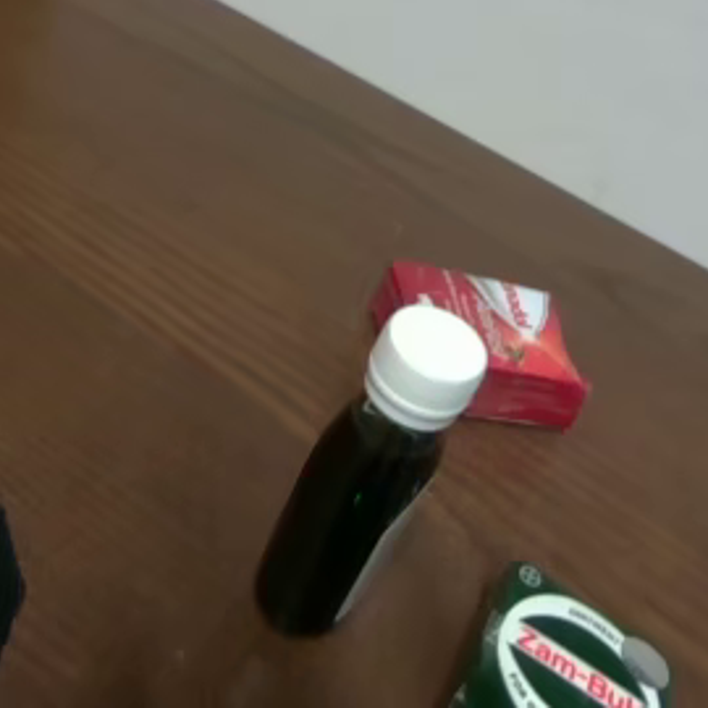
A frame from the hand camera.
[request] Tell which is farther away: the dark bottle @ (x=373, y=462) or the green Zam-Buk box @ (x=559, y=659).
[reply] the green Zam-Buk box
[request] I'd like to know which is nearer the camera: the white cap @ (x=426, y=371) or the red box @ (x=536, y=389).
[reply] the white cap
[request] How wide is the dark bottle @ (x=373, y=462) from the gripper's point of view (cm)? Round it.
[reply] 3 centimeters
